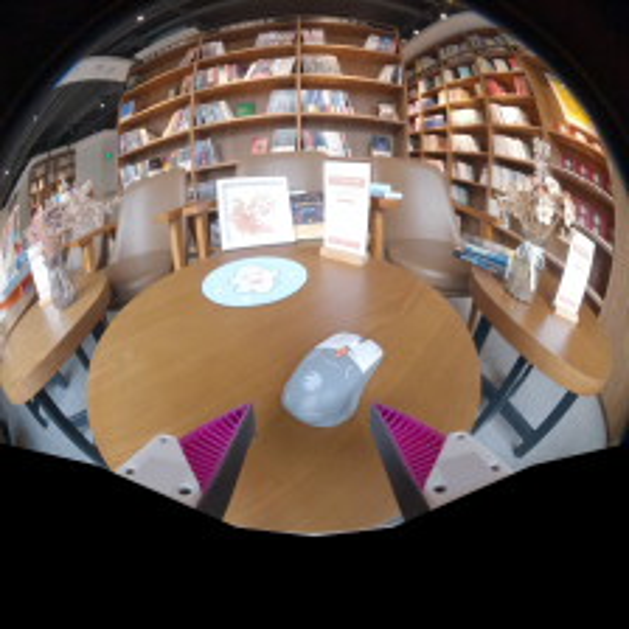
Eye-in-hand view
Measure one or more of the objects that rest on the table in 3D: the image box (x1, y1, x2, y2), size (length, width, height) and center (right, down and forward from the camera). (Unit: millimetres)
- gray computer mouse: [281, 334, 382, 427], [115, 59, 37], [22, 60, 235] mm

